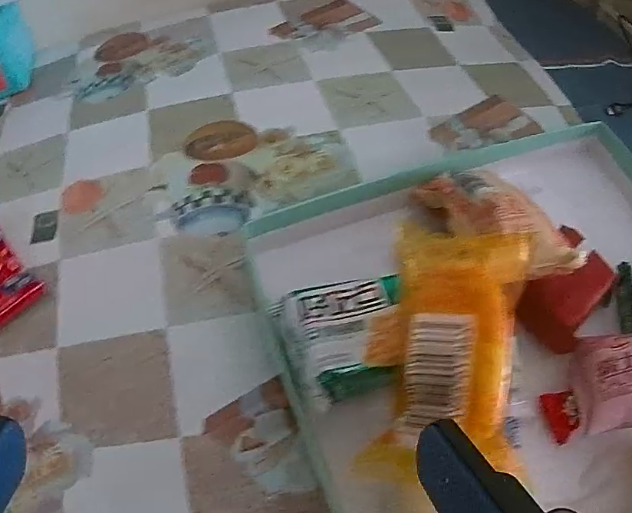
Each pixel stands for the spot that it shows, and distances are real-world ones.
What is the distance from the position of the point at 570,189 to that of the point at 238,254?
23.8 cm

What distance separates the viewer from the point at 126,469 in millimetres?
201

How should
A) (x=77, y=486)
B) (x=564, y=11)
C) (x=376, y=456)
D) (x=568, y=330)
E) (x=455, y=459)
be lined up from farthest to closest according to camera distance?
(x=564, y=11) > (x=568, y=330) > (x=77, y=486) > (x=376, y=456) > (x=455, y=459)

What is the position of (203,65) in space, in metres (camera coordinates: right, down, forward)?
(-0.088, -0.161, 0.363)

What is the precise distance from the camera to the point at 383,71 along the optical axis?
36.0cm

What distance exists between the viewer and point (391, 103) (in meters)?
0.34

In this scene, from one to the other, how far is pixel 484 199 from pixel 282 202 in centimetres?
12.2

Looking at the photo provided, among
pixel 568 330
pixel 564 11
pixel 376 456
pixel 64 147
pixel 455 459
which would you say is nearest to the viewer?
pixel 455 459

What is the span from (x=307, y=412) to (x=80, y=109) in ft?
0.97

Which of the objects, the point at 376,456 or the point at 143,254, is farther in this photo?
the point at 143,254

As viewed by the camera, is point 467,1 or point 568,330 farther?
point 467,1

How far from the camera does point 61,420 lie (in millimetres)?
210

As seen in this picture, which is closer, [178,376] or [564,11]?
[178,376]

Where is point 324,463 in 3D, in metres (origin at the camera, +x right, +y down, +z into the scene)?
(0.007, 0.096, 0.207)

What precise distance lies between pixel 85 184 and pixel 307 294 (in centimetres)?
18.0

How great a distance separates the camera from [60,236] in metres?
0.27

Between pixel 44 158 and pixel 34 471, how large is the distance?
0.753ft

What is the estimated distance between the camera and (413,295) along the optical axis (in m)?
0.18

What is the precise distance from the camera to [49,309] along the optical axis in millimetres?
244

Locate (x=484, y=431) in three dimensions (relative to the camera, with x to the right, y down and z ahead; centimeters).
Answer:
(6.2, 6.0, 15.3)

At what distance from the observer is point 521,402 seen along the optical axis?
0.23 metres

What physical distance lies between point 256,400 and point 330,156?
0.545ft

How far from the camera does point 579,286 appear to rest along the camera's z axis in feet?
0.75
